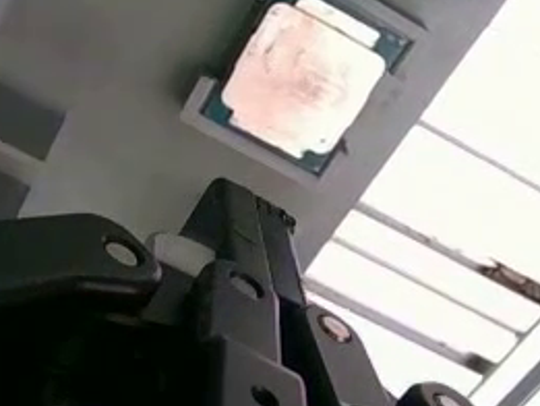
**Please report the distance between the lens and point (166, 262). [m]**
around 0.132 m

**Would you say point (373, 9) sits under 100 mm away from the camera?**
no

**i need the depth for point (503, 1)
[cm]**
around 27.8 cm

